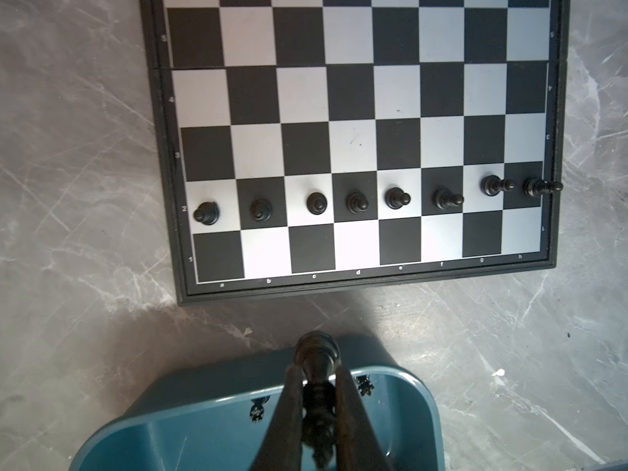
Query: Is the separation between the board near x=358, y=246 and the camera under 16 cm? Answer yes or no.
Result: no
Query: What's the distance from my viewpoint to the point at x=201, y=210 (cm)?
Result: 19.0 cm
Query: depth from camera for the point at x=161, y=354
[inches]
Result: 9.0 in
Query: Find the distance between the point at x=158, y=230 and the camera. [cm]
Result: 21.6 cm
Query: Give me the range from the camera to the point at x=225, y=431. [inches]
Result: 9.5 in
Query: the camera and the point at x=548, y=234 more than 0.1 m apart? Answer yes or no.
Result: yes
